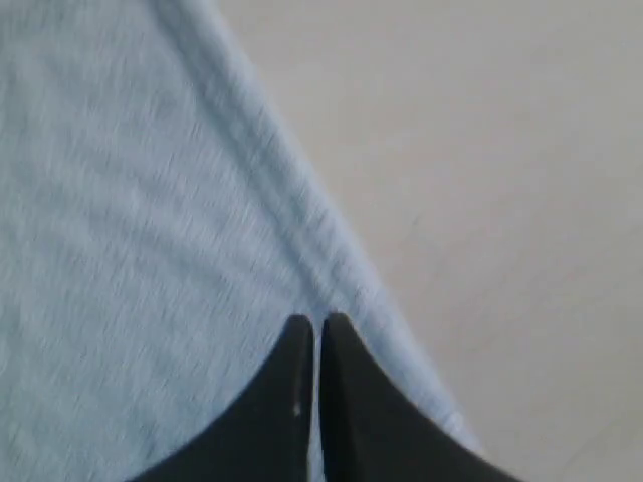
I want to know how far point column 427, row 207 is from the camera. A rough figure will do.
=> About 22 centimeters.
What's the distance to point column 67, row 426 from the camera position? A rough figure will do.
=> About 20 centimeters.
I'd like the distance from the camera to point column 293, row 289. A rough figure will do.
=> About 21 centimeters.
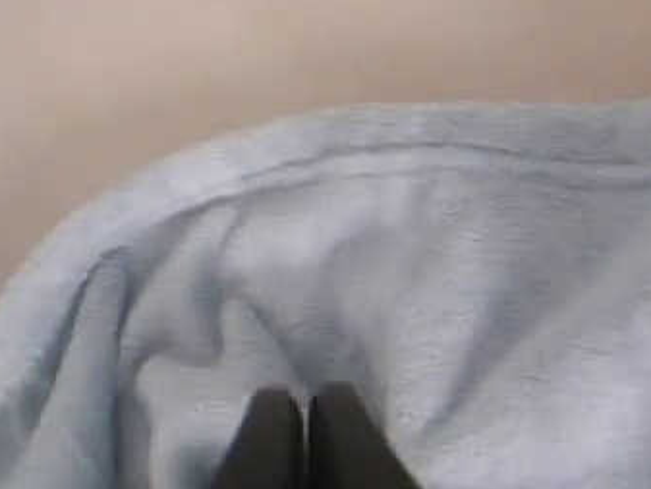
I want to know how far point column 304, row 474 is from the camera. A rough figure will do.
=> About 10 centimeters.
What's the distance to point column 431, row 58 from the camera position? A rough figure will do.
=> About 30 centimeters.
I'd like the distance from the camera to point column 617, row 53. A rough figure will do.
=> About 26 centimeters.
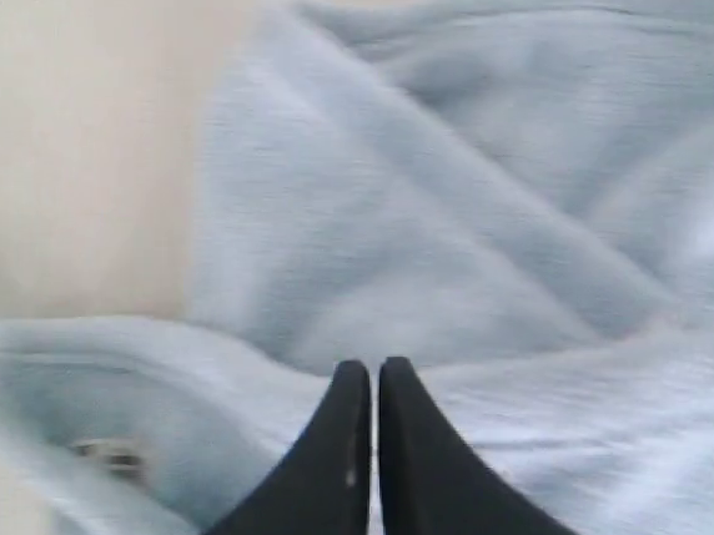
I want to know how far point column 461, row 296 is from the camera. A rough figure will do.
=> About 22 centimeters.
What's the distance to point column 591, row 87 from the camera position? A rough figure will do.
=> About 22 centimeters.
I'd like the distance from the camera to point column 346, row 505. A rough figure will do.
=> About 7 centimeters.
